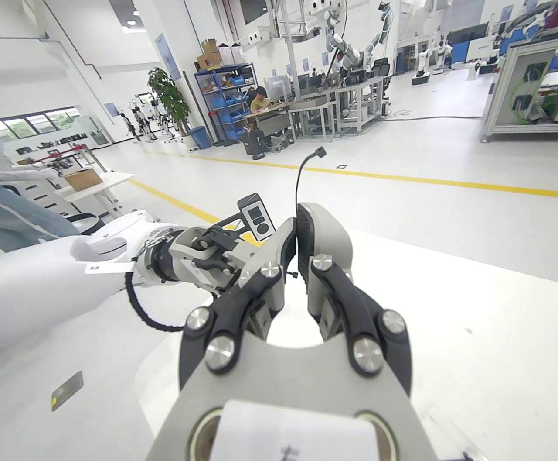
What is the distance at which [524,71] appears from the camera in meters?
1.972

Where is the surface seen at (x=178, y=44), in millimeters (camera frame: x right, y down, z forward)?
(-2518, -3684, 4196)

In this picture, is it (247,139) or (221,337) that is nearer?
(221,337)

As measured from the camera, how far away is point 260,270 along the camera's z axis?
3.39 inches

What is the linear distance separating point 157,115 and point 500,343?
7922mm

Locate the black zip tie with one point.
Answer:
(298, 183)

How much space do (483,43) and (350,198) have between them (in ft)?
19.710

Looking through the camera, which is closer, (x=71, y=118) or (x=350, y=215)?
(x=350, y=215)

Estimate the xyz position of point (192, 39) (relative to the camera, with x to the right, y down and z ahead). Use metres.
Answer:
(-2.286, -3.898, 4.308)

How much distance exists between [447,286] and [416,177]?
200.0 cm

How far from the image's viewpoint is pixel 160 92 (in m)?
4.575

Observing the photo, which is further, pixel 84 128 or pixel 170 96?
pixel 84 128

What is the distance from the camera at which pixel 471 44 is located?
4726 mm

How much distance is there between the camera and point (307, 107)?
3754 millimetres

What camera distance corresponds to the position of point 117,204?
2.200 meters

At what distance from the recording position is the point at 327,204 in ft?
6.607

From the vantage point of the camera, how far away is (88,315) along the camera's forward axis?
1417mm

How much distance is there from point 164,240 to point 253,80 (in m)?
5.804
